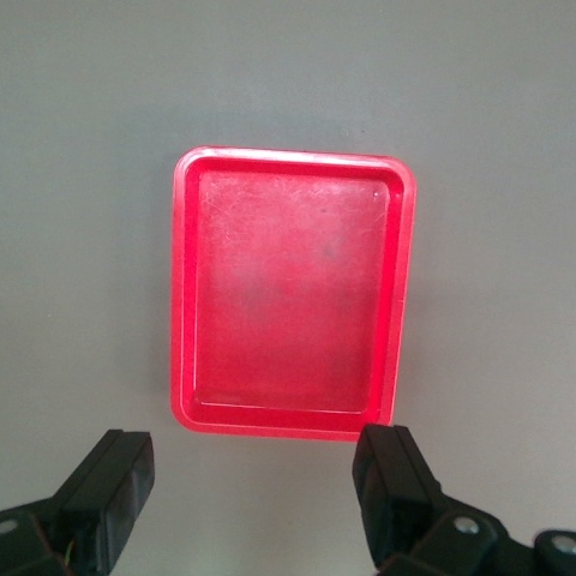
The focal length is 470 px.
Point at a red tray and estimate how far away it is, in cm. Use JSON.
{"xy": [291, 240], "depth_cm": 54.0}
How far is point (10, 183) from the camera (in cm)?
53.6
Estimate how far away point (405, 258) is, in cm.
51.4
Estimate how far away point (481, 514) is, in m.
0.13
